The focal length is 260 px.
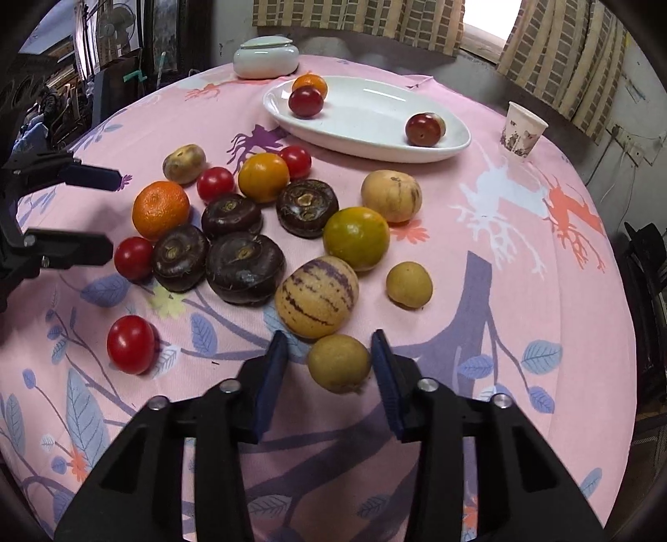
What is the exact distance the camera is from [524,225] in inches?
7.95

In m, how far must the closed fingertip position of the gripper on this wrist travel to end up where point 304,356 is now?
0.016

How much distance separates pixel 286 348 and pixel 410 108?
1.210 ft

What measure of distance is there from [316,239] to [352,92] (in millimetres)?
303

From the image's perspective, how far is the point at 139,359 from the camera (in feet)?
0.320

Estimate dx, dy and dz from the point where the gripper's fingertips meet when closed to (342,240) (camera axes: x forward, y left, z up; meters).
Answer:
(0.009, -0.005, 0.054)

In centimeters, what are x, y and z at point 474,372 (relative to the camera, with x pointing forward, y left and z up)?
(12.7, -8.6, -5.9)

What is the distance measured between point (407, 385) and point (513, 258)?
0.552 ft

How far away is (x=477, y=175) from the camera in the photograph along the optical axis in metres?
0.245

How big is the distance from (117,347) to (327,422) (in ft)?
0.371

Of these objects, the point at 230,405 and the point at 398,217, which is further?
the point at 398,217

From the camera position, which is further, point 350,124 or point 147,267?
point 350,124

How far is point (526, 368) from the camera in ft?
0.412

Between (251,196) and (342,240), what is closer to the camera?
(342,240)

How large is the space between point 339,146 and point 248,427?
21.0 centimetres

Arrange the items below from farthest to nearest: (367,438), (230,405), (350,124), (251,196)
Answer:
(350,124)
(251,196)
(367,438)
(230,405)

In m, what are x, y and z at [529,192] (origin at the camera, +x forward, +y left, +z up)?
(0.238, -0.249, 0.100)

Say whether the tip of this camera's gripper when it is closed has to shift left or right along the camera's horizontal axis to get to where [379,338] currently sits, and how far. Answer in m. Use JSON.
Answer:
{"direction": "right", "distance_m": 0.021}

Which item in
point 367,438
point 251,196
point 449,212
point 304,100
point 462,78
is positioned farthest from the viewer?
point 462,78

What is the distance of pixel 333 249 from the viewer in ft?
0.464

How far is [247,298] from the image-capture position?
0.419ft

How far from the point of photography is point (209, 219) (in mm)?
151

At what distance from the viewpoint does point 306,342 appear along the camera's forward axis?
5.17 inches

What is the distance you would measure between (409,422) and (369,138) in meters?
0.267

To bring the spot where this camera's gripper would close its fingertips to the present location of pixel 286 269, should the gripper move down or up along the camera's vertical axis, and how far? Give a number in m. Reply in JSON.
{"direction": "up", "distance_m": 0.038}

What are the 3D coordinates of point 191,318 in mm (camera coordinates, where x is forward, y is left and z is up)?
(131, 80, -27)

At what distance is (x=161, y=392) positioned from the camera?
0.339 ft
